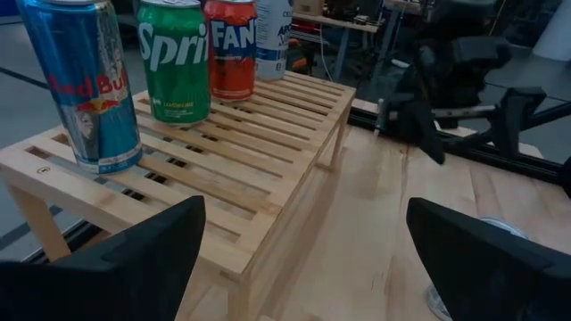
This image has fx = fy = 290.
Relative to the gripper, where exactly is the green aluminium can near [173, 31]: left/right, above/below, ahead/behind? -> 11 centimetres to the left, 8 centimetres up, 19 centimetres forward
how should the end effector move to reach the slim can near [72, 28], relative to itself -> 14 centimetres to the left, 7 centimetres up, 10 centimetres forward
